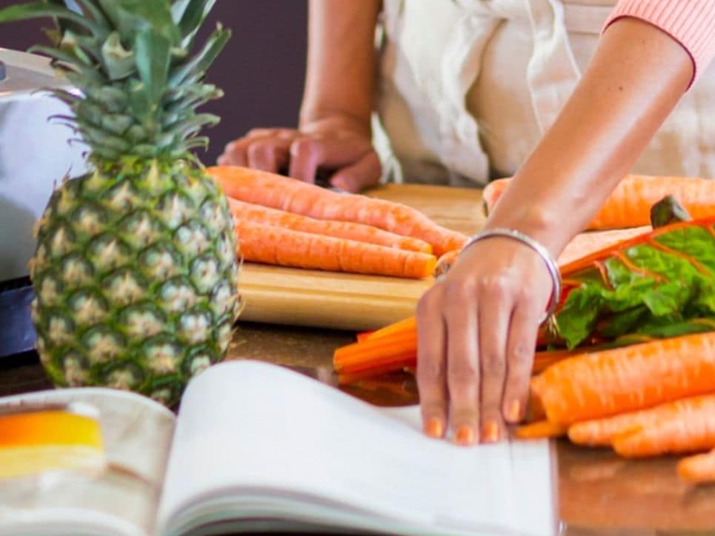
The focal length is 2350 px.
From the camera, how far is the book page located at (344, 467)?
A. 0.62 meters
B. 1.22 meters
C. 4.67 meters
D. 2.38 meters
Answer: B. 1.22 meters
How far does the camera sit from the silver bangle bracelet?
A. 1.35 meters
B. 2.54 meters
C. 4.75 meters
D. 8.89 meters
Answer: A. 1.35 meters
